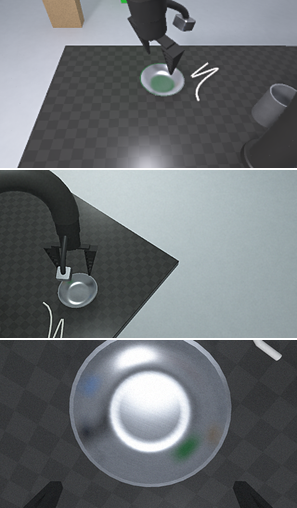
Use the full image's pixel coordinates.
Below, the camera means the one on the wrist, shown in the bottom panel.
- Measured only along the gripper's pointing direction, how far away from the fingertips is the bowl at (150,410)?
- 8.7 centimetres.
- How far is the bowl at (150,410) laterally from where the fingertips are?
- Right 0.2 centimetres.
